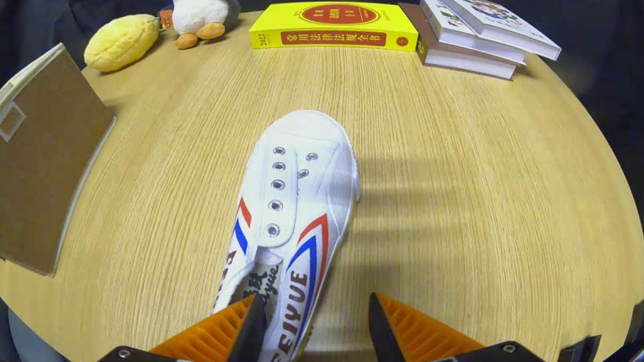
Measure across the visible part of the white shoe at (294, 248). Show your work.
Actual size ≈ 6.8 cm
Edges: (232, 228), (332, 261)
Size in pixels = √((332 - 232)² + (261 - 228)²) = 105 px
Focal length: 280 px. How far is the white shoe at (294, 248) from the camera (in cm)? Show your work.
Depth = focal length · actual size / size in pixels = 280 · 6.8 / 105 = 18.1 cm
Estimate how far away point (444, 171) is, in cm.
23.4
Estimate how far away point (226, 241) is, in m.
0.216
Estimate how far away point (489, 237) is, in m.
0.197
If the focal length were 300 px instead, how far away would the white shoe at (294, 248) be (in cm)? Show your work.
Depth = focal length · actual size / size in pixels = 300 · 6.8 / 105 = 19.4 cm
